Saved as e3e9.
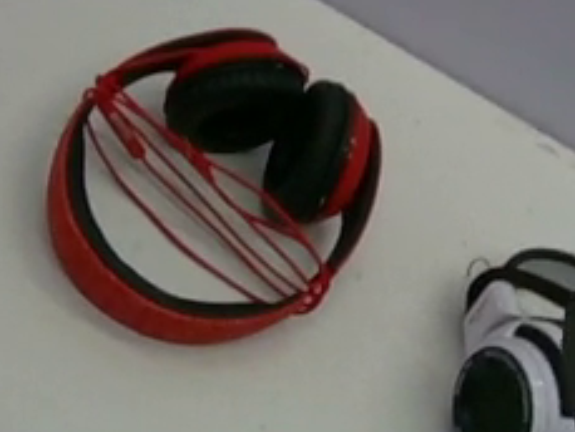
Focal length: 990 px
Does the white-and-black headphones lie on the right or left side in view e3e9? right
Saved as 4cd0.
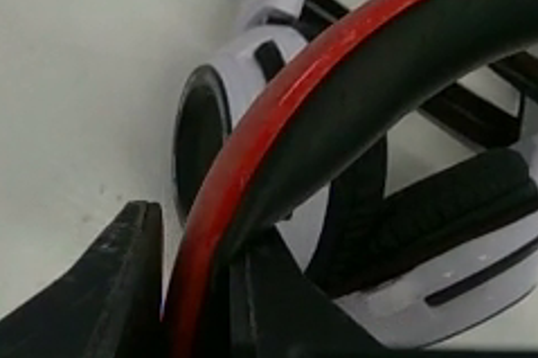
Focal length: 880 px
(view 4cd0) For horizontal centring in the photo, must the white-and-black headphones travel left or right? left
